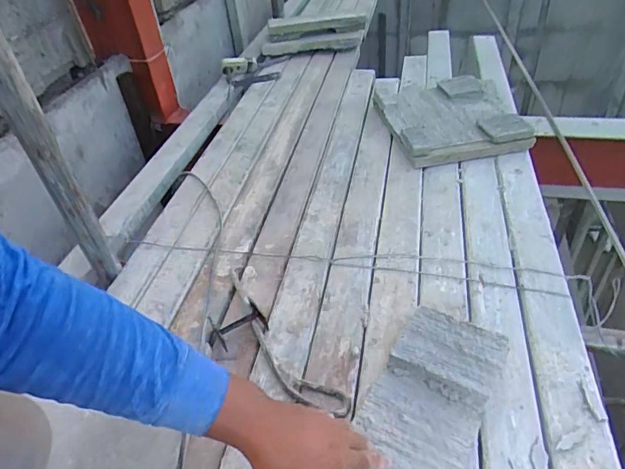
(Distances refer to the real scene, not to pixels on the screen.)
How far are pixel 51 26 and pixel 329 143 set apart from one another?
2.924 ft

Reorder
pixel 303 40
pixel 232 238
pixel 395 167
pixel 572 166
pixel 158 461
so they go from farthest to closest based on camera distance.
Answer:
pixel 303 40 → pixel 572 166 → pixel 395 167 → pixel 232 238 → pixel 158 461

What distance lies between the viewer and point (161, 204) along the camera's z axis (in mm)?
1126

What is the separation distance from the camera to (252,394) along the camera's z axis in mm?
436

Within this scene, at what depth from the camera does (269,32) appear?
1.77 m

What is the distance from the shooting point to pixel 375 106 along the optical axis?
127.1 centimetres

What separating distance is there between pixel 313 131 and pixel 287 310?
25.04 inches

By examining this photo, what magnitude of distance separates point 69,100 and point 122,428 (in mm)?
1037

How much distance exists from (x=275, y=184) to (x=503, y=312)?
22.42 inches

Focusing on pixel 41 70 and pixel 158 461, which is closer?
pixel 158 461

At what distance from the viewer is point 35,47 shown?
125.1cm

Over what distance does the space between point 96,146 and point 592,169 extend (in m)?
1.43

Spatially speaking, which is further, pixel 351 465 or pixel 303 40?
pixel 303 40

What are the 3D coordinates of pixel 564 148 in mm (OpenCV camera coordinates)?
(690, -235, 1257)

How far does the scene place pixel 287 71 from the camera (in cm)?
163.5

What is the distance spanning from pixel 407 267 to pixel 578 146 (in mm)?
757

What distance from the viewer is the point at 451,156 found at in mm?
1073

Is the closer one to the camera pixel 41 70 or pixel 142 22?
pixel 41 70

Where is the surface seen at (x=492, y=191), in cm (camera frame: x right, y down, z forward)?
(38.7, -9.3, 98.8)

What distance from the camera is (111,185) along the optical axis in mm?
1420

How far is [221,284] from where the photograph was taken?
0.85 metres

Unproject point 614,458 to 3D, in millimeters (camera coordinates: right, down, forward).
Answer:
(364, 270, 555)

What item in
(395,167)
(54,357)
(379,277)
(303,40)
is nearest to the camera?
(54,357)
